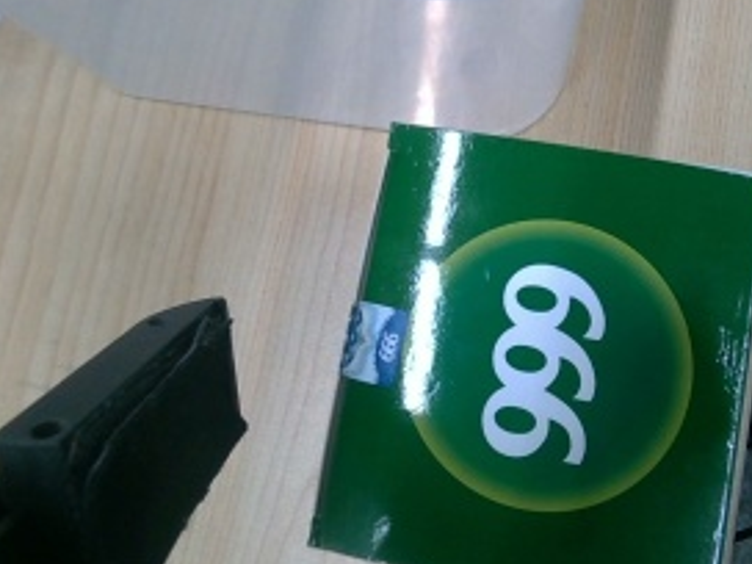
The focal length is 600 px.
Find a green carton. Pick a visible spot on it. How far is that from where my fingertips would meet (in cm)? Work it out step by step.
Where the fingertips would meet: pixel (496, 327), depth ≈ 11.4 cm
Green carton: pixel (537, 438), depth ≈ 11.3 cm
Ahead = object depth - fingertip depth = 11.3 - 11.4 = -0.1 cm
Right of the fingertips ≈ 0.8 cm
Down from the fingertips ≈ 2.1 cm
Straight-line distance = sqrt(ahead^2 + right^2 + down^2) = sqrt((-0.1)^2 + 0.8^2 + 2.1^2) = 2.2 cm
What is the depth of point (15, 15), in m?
0.169
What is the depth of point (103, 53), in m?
0.181
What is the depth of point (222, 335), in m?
0.086
